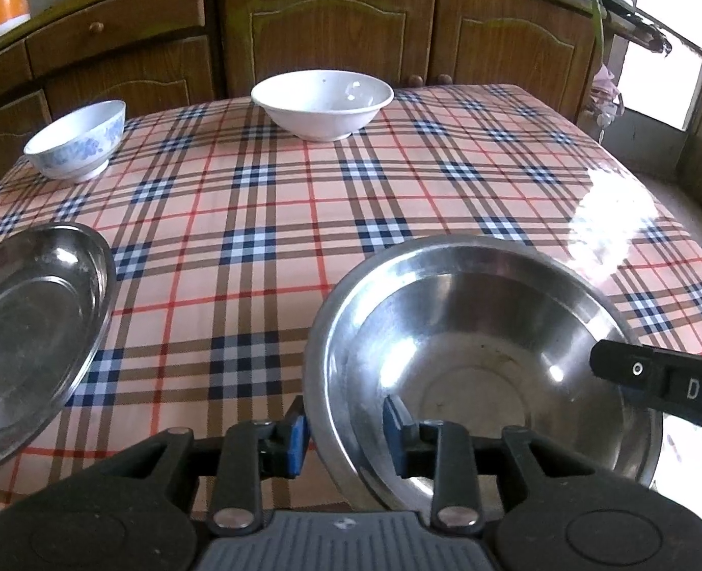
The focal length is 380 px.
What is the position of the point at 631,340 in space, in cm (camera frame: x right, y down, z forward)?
(14.1, 2.4, 15.2)

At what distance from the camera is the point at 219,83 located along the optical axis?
0.621 meters

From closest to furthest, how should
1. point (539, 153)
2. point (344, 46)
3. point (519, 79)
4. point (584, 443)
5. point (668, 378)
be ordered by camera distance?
point (668, 378) → point (584, 443) → point (539, 153) → point (344, 46) → point (519, 79)

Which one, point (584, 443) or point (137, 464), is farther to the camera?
point (584, 443)

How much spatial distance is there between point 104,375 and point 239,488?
0.586 ft

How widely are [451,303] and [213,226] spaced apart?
0.629 feet

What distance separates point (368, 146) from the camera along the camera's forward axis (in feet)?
1.268

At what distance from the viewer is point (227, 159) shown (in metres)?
0.358

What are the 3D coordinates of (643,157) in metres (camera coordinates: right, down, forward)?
(1.547, -0.722, 1.496)

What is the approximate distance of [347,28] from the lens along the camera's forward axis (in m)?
0.565

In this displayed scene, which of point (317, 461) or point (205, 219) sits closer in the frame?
point (317, 461)

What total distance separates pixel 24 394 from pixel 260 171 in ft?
0.903

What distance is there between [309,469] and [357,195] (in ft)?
0.743

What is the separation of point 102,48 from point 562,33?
0.880 meters

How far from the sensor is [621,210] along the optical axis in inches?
13.33

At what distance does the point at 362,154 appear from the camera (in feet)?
1.221

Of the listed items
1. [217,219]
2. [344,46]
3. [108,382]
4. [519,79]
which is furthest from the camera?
[519,79]

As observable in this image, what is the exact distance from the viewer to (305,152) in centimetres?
37.1

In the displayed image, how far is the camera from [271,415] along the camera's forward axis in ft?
0.592

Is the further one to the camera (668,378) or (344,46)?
(344,46)

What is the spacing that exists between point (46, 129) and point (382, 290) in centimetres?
45.4

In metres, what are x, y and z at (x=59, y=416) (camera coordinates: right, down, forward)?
(-0.176, 0.074, 0.169)

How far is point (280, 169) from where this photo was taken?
0.346m
